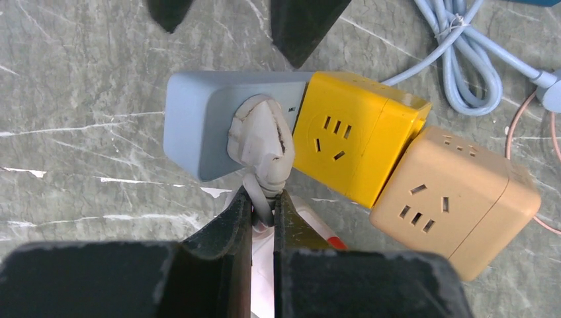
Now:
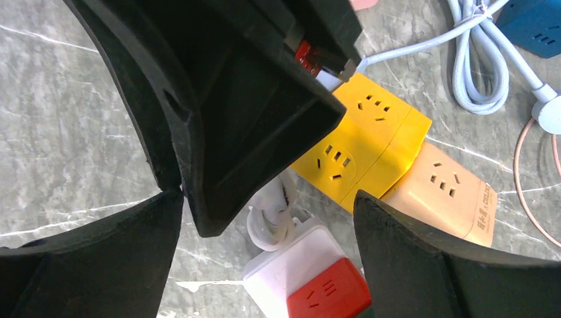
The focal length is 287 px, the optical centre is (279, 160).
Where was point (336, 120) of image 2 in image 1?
moved
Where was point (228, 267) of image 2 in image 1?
hidden
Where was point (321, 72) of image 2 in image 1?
out of view
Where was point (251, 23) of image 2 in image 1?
moved
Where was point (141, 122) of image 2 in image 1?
moved
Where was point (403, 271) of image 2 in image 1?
on the gripper
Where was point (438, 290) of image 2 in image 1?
on the gripper
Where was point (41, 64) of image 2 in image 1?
out of view
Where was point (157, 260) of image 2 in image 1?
on the gripper
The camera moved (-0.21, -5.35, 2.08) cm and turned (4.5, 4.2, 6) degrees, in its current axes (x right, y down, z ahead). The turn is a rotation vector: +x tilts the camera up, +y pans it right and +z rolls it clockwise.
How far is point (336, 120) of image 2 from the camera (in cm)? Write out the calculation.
In image 1: it moved, so can't triangulate
Depth: about 10.9 cm
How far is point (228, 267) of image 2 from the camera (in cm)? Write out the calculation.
In image 1: hidden, so can't triangulate
Depth: about 26.7 cm
